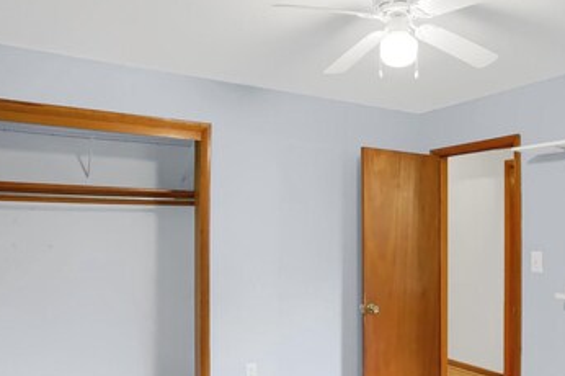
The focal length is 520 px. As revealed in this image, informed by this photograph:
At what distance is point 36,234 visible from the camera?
367cm

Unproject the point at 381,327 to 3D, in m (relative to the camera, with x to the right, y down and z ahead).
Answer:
(0.71, 1.00, 3.55)

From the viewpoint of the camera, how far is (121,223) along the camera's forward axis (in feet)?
12.8

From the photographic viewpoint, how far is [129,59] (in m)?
3.16

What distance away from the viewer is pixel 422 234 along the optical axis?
381 cm

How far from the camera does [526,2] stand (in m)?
2.19

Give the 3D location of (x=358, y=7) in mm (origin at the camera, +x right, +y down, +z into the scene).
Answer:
(347, -786, 2363)

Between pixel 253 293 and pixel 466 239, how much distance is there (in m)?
2.80

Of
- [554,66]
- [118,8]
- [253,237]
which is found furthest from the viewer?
[253,237]

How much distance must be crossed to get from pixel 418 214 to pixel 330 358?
1.26 meters

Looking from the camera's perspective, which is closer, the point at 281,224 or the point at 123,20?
the point at 123,20

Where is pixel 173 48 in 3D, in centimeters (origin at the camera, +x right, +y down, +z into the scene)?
(-55, -72, 294)

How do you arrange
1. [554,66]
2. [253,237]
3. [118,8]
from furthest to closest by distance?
[253,237] → [554,66] → [118,8]

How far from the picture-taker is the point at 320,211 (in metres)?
3.73

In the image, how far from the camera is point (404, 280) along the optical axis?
3684 millimetres

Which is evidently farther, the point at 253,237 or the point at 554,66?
the point at 253,237

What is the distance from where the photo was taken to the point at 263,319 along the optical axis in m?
3.46

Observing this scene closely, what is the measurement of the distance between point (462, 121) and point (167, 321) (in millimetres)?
2684

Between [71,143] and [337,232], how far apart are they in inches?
77.1

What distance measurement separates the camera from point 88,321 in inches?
148

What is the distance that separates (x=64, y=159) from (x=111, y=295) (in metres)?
0.99

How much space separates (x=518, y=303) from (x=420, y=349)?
34.3 inches
